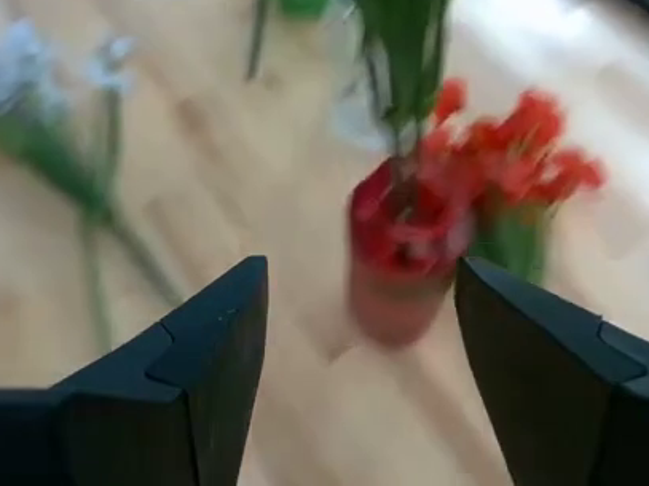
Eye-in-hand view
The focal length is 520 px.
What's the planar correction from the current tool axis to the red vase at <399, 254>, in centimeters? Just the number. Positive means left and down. -1.7, 3.5
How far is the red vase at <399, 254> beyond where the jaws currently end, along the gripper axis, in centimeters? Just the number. 8.2
